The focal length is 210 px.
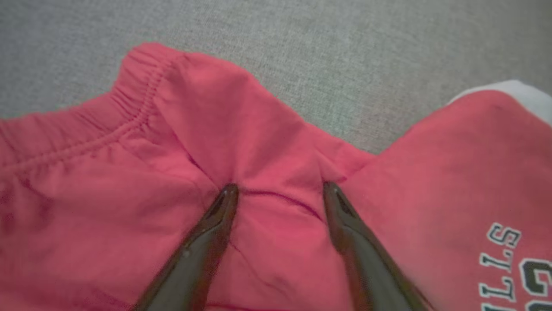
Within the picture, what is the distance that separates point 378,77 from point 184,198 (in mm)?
113

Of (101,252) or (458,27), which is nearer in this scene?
(101,252)

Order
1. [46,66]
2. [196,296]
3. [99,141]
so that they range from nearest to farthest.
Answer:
1. [196,296]
2. [99,141]
3. [46,66]

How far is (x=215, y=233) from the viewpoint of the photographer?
76 mm

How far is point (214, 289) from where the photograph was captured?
7.9 centimetres

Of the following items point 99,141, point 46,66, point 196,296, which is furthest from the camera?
point 46,66

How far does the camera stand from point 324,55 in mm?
113

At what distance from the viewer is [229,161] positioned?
9.2 cm

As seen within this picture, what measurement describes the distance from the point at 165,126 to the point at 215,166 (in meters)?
0.026

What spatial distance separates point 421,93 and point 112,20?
17.6 centimetres

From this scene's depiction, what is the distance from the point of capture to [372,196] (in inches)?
3.60

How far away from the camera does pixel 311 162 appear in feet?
0.304

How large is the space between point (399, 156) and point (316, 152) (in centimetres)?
3.6

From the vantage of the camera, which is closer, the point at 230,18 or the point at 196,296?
the point at 196,296

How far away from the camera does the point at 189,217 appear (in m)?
0.083

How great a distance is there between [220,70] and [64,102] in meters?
0.092

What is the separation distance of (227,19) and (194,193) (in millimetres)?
98

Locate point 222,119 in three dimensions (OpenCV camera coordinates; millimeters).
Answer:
(-22, -22, 87)

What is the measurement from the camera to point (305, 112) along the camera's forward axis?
0.107 m

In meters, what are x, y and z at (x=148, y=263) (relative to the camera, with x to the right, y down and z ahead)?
(-0.046, 0.032, 0.074)

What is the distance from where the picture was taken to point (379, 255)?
0.221ft

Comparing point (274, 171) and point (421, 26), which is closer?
point (274, 171)

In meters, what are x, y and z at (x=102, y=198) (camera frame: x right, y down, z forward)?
(-0.062, 0.009, 0.074)
